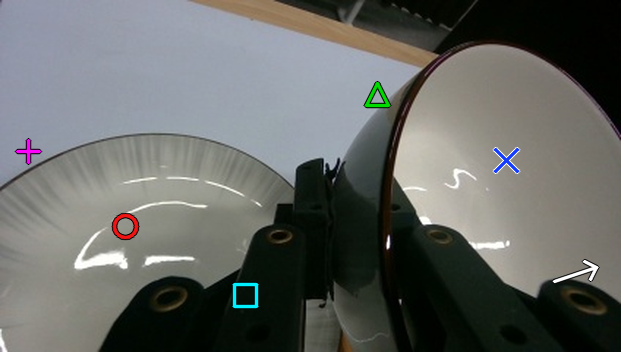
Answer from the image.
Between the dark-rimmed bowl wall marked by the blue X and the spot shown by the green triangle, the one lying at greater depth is the spot shown by the green triangle.
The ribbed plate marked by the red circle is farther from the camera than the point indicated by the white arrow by 3.5 cm.
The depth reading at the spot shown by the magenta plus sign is 18.6 cm.
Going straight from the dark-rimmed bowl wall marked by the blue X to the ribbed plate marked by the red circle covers 21.3 cm.
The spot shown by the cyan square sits 5.5 cm from the camera.
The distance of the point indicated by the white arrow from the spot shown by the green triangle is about 29.2 cm.
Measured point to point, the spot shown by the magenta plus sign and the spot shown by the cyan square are 20.6 cm apart.
